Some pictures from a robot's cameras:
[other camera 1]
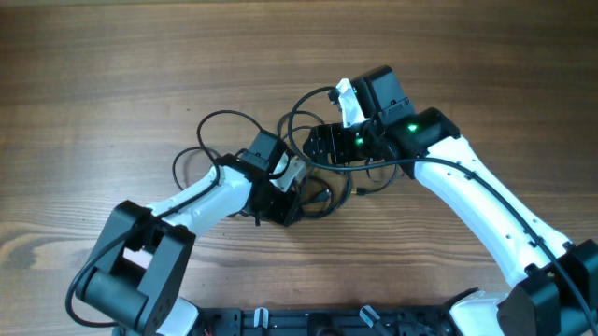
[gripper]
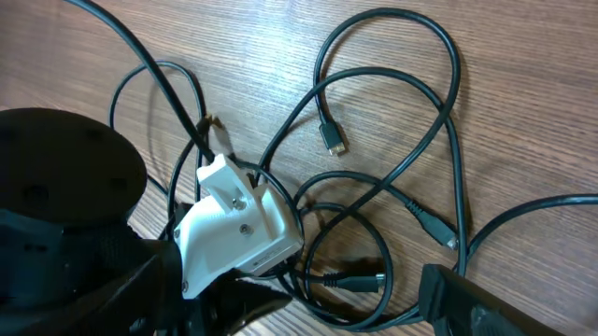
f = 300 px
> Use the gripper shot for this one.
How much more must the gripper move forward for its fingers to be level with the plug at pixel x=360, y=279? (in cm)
Around 10.7 cm to go.
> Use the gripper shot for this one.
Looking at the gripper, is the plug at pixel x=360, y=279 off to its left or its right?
I'd say right.
